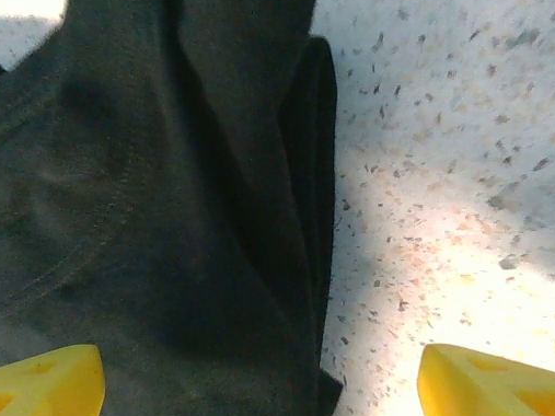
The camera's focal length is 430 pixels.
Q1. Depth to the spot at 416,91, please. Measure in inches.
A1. Approx. 5.1 in.

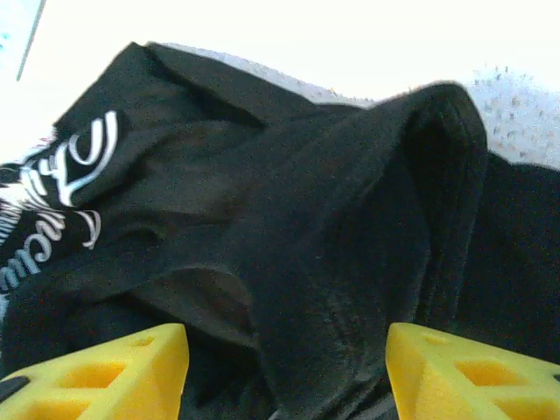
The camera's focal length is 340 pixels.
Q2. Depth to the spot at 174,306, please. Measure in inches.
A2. Approx. 7.1 in.

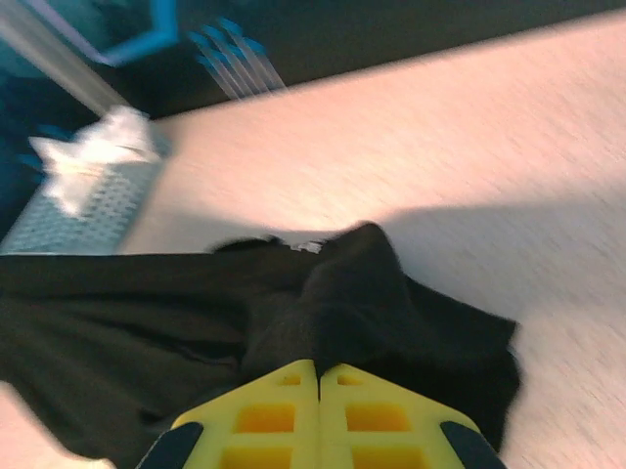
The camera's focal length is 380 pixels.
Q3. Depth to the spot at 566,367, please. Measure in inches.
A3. Approx. 10.3 in.

